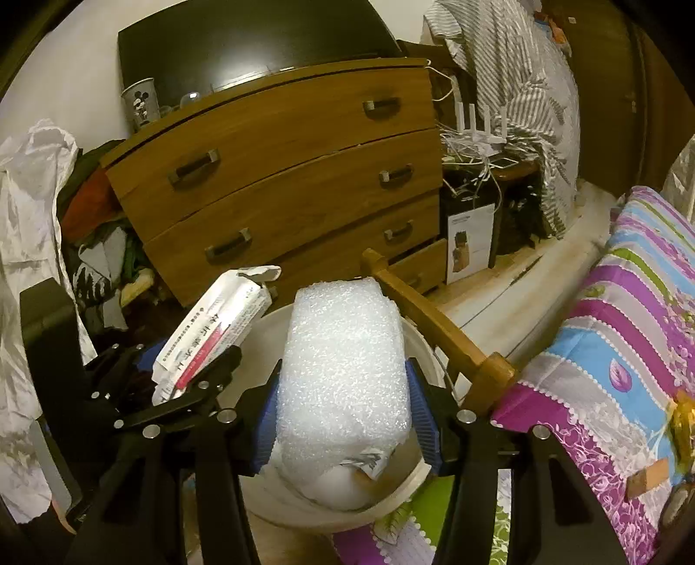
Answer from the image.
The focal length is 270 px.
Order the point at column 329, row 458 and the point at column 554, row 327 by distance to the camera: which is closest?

The point at column 329, row 458

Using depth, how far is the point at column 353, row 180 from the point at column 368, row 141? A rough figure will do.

11 centimeters

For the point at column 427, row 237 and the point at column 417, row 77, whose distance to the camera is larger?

The point at column 427, row 237

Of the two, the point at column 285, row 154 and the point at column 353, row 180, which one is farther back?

The point at column 353, row 180

